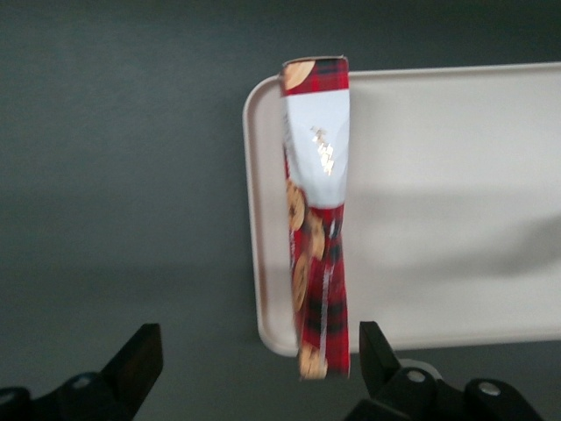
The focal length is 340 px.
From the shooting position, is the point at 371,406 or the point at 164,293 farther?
the point at 164,293

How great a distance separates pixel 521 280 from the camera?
0.34 meters

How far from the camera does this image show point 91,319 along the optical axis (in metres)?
0.34

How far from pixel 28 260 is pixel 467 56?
443 millimetres

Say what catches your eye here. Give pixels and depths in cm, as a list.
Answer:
- tray [455,218]: 32.5 cm

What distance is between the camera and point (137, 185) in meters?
0.31

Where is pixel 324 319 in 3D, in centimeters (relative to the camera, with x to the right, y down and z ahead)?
(3.1, 7.8, 25.5)

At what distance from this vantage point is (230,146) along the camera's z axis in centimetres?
30.5

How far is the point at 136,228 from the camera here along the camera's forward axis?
31.9 centimetres

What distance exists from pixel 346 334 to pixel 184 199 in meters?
0.18

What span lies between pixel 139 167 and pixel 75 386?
0.24 meters

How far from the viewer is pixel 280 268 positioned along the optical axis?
331 millimetres

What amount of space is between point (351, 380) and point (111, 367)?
30.5cm

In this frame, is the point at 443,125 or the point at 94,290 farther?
the point at 94,290

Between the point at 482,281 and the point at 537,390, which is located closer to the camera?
the point at 482,281

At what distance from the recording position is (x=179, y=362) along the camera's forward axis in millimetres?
351

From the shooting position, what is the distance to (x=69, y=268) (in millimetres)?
325

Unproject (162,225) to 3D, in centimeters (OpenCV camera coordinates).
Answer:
(-11.3, 1.0, 31.9)
